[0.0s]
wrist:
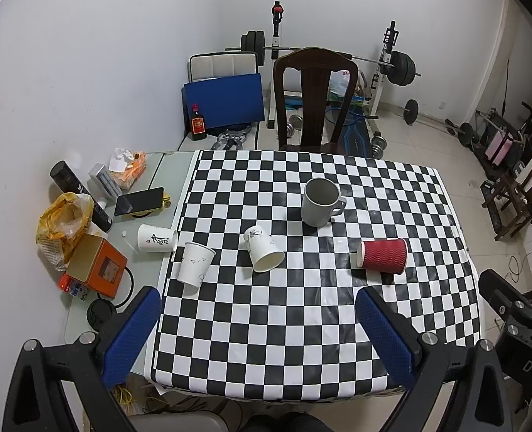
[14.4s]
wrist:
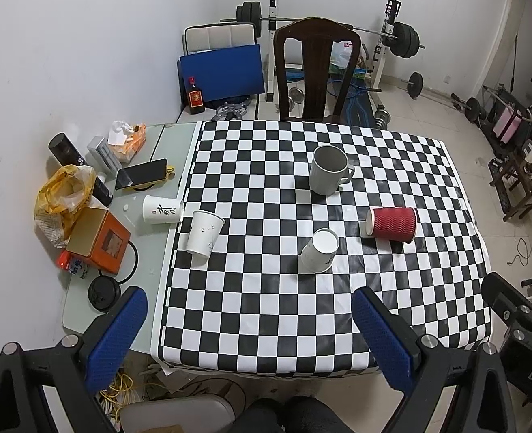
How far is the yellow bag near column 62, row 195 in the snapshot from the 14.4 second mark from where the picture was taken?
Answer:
39.7 cm.
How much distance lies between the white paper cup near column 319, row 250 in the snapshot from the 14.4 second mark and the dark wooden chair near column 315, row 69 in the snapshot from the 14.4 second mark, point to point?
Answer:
97.7 cm.
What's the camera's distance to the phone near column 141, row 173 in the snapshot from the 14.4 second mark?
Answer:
63.4 cm.
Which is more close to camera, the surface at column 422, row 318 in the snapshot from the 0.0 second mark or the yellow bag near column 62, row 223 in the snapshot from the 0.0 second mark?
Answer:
The yellow bag near column 62, row 223 in the snapshot from the 0.0 second mark.
